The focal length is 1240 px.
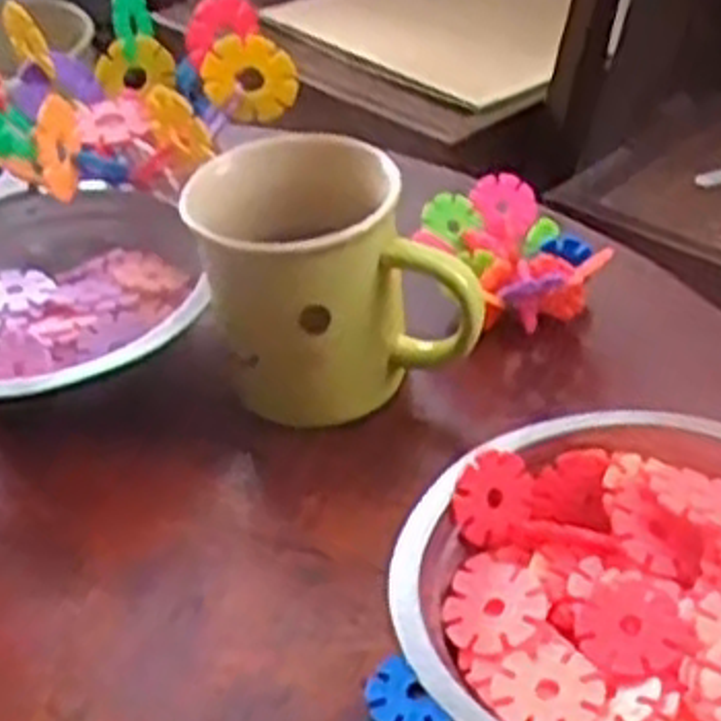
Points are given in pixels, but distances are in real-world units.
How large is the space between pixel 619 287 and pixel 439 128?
557 mm

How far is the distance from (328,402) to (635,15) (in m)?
0.692

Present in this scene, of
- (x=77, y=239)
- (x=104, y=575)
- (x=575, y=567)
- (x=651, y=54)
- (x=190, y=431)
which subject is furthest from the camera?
(x=651, y=54)

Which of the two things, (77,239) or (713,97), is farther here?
(713,97)

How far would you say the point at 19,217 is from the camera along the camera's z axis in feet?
1.840

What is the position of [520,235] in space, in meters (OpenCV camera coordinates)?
(0.068, -0.053, 0.527)

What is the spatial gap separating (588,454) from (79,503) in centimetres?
19.2

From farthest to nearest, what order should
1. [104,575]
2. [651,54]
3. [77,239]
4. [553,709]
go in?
[651,54] > [77,239] > [104,575] > [553,709]

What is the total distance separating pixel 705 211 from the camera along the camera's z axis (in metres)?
0.929

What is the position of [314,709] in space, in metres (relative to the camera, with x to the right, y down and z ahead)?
(-0.015, 0.109, 0.384)

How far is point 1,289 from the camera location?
532 millimetres

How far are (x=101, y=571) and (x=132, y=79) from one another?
0.296m

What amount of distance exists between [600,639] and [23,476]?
0.238m

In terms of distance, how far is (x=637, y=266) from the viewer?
0.545m

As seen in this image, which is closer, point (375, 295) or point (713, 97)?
point (375, 295)

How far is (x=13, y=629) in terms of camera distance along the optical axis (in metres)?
0.424

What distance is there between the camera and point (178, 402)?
50.6 cm

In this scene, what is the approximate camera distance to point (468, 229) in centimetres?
53.1

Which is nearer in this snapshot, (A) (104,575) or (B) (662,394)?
(A) (104,575)

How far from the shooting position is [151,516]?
1.503ft

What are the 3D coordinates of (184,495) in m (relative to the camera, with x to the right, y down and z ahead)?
(-0.065, 0.050, 0.463)

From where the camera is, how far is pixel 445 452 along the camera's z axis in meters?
0.489

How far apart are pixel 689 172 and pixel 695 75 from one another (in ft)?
0.492
